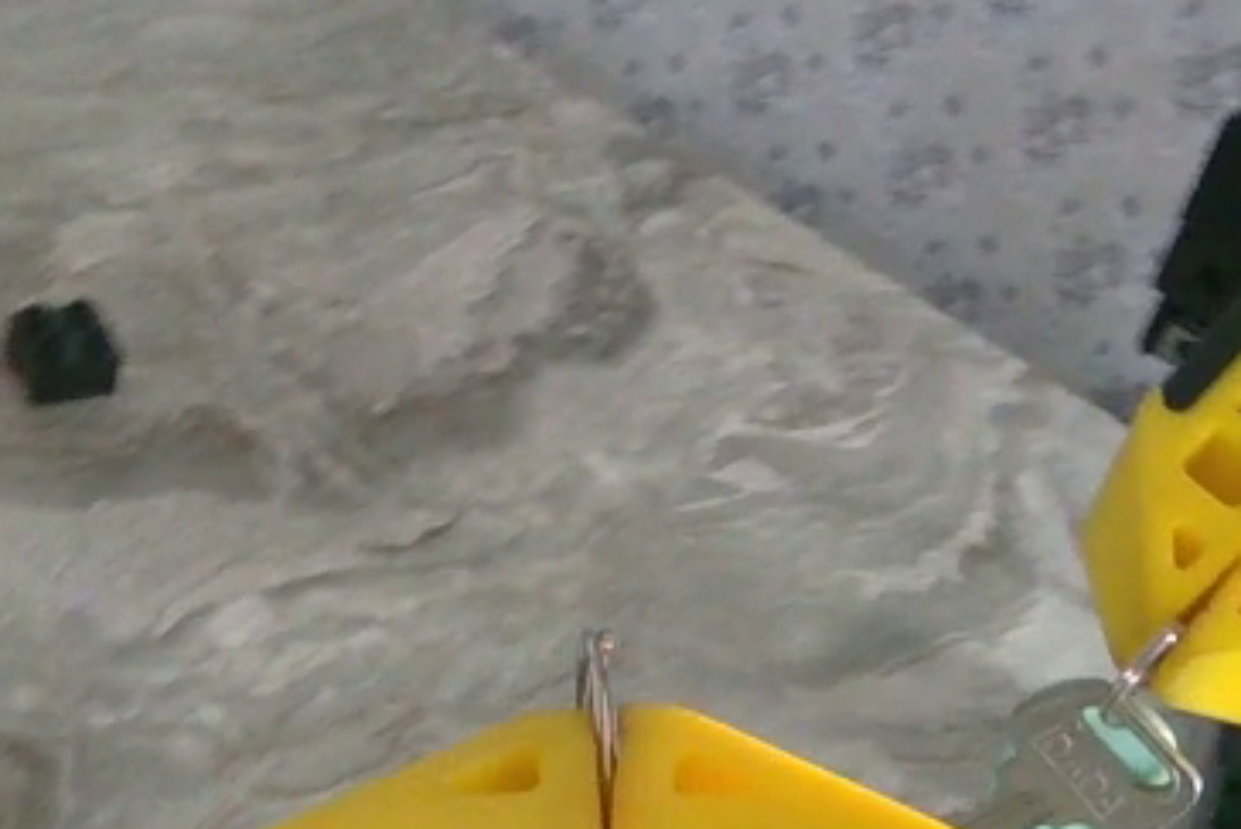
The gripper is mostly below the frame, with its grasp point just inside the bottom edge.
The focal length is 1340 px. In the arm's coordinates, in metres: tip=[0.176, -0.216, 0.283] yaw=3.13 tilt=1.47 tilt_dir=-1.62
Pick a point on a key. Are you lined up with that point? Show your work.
Key: pixel (1102, 762)
Going straight down, the gripper lands: below the picture
Offset right in the picture ~ 0.096 m
Offset up in the picture ~ 0.069 m
Picture right, in the arm's axes = (cos(yaw), sin(yaw)) = (cos(3.13), sin(3.13)) = (-1.000, 0.012)
Picture up, in the arm's axes = (-sin(yaw), cos(yaw)) = (-0.012, -1.000)
Move = offset right * picture right + offset up * picture up = 0.096 * (-1.000, 0.012) + 0.069 * (-0.012, -1.000) = (-0.097, -0.068) m
New position = tip + move = (0.176, -0.216) + (-0.097, -0.068) = (0.079, -0.284) m
Distance to move = sqrt((-0.097)**2 + (-0.068)**2) = 0.118 m
Lined up (within 0.02 m)? 0.118 >= 0.02, so no
